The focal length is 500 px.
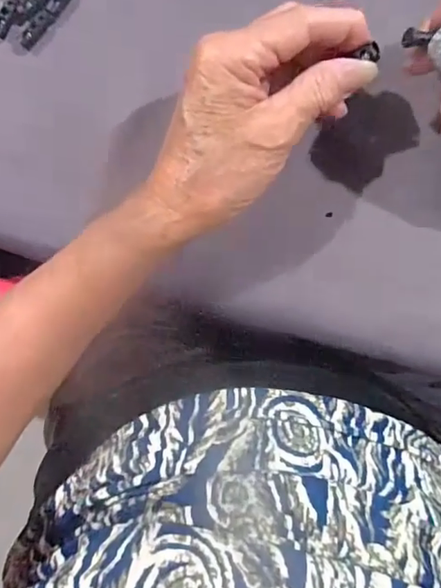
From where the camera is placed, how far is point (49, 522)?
0.320 meters

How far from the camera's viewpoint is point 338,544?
249 mm

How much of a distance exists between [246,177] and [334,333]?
0.415 ft

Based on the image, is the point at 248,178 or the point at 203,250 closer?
the point at 248,178

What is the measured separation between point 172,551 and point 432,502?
0.523 feet

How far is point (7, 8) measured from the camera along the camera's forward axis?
0.935ft

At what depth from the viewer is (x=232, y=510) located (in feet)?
0.843

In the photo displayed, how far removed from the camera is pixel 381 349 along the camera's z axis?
0.304 metres

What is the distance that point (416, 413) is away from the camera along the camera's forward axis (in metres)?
0.376

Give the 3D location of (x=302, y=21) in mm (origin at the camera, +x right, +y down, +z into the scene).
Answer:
(35, -118, 211)

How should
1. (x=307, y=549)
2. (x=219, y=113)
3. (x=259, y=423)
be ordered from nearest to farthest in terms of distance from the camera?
(x=219, y=113) < (x=307, y=549) < (x=259, y=423)

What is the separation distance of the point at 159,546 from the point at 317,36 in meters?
0.236

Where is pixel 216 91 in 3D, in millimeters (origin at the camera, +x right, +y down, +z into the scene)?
(-2, -88, 212)

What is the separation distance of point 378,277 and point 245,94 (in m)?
0.134

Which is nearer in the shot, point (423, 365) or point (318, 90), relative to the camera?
point (318, 90)

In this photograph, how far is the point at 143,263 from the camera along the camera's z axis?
0.239m

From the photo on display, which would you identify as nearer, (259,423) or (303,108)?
(303,108)

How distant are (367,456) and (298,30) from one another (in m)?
0.229

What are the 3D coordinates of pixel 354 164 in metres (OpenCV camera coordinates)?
(0.075, -0.073, 0.282)

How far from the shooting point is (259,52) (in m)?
0.213

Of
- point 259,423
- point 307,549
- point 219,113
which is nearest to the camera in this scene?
point 219,113

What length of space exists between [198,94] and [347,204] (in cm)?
11.2

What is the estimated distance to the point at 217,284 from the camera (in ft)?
1.022
